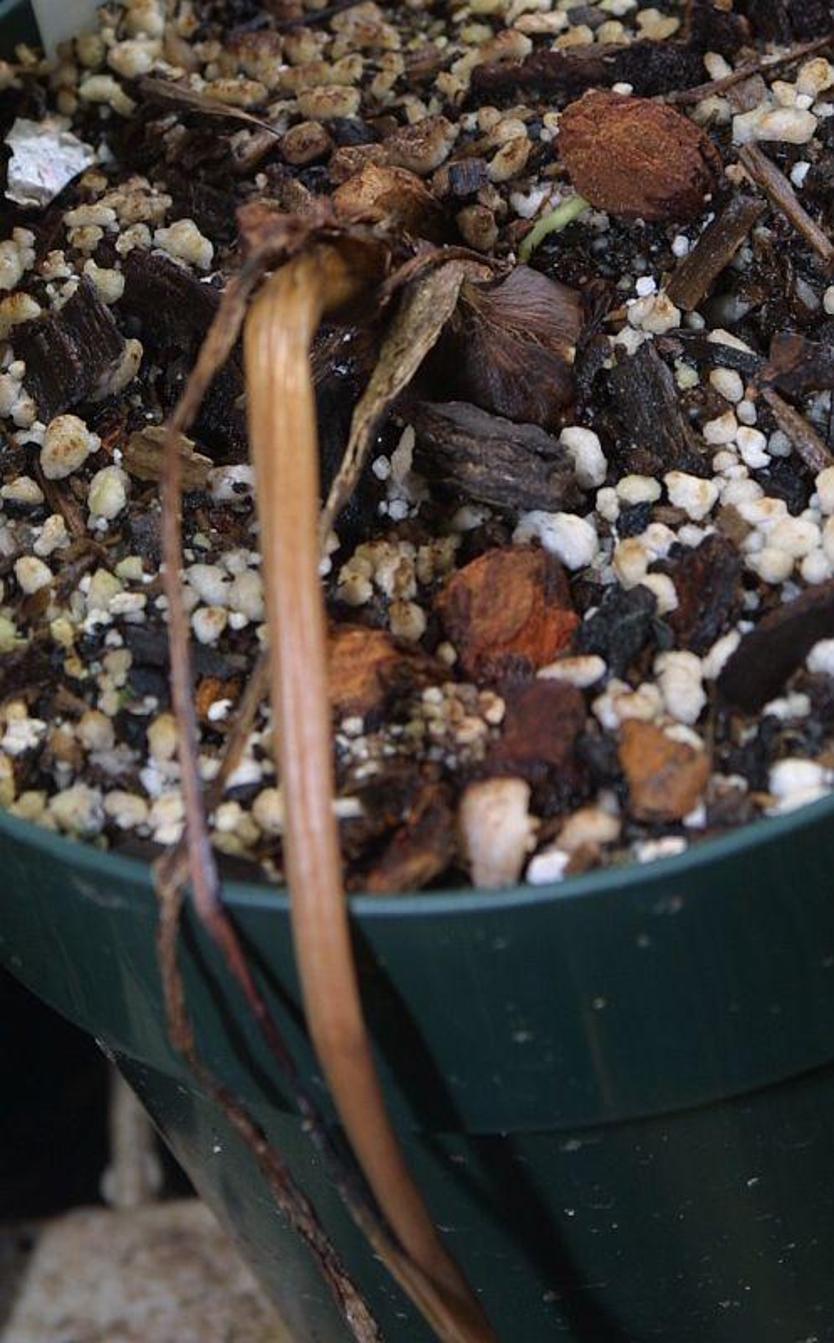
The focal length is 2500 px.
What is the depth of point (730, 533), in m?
0.305
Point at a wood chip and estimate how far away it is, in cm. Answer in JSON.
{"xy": [494, 459], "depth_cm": 30.8}
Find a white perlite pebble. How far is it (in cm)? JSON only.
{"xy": [495, 830], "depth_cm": 27.3}
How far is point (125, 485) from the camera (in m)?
0.321
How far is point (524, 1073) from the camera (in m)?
0.272
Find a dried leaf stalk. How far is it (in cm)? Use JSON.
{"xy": [395, 368], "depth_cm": 29.7}
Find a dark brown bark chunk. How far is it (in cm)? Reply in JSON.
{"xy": [589, 73], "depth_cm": 35.3}
